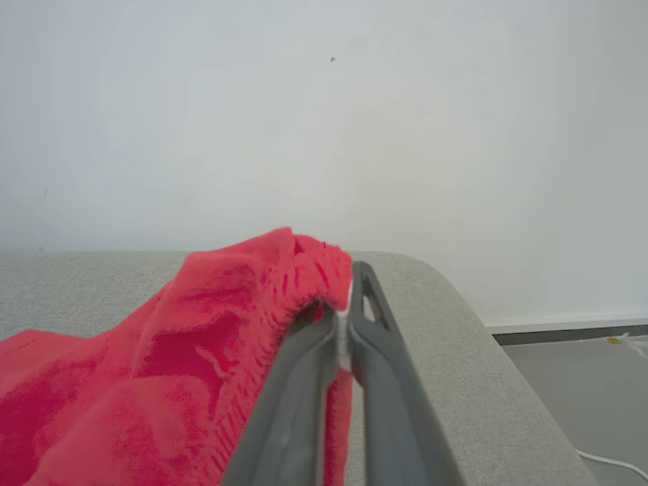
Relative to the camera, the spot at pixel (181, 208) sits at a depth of 0.581 m.
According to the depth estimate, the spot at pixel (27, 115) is 0.488 m from the camera.
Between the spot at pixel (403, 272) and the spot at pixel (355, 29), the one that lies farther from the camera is the spot at pixel (355, 29).
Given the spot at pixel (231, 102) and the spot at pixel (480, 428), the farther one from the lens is the spot at pixel (231, 102).
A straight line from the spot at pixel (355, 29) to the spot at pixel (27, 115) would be 0.432 m long.
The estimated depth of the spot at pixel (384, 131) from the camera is 0.569 m.
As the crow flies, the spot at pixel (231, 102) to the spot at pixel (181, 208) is 0.175 m.
